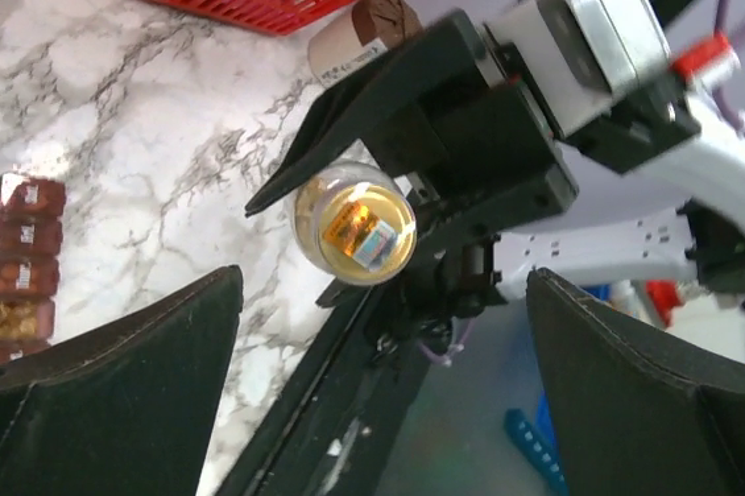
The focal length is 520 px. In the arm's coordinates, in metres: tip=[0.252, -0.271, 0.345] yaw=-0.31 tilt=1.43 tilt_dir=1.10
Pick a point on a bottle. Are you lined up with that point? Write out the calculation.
Bottle: pixel (352, 218)
Spot straight below the gripper: (21, 389)
Offset right in the picture ≈ 0.014 m
Offset up in the picture ≈ 0.034 m
Picture right, in the arm's axes = (cos(yaw), sin(yaw)) = (cos(-0.31), sin(-0.31)) = (0.952, -0.305)
Picture up, in the arm's axes = (-sin(yaw), cos(yaw)) = (0.305, 0.952)
Move = offset right × picture right + offset up × picture up = 0.014 × (0.952, -0.305) + 0.034 × (0.305, 0.952) = (0.024, 0.028) m
Goal = tip + move = (0.252, -0.271) + (0.024, 0.028) = (0.276, -0.243) m
Length of the move = √(0.024² + 0.028²) = 0.037 m
Lined up (within 0.02 m)? 0.037 ≥ 0.02, so no
